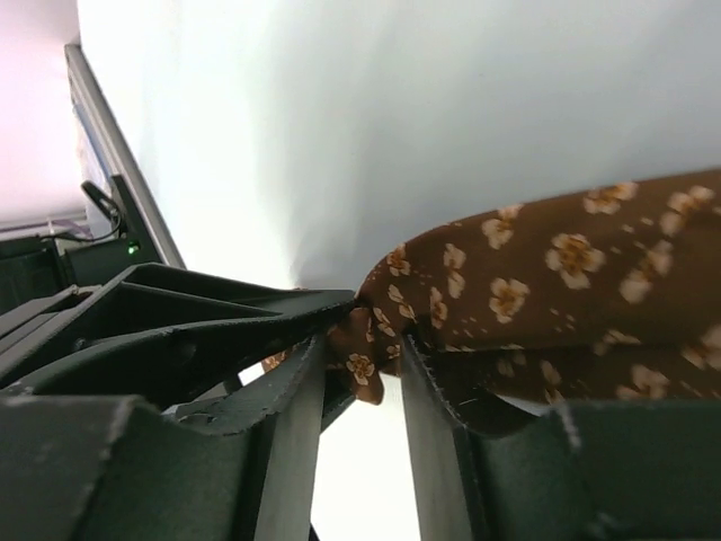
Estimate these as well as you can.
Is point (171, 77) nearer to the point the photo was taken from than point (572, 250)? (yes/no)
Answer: No.
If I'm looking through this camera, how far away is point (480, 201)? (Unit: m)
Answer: 0.116 metres.
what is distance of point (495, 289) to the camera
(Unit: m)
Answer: 0.095 metres.
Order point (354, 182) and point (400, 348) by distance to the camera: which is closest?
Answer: Point (400, 348).
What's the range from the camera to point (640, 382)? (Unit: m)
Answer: 0.078 metres.
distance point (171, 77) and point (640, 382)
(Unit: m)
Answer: 0.304 metres.
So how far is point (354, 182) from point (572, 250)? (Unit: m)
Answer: 0.092 metres.
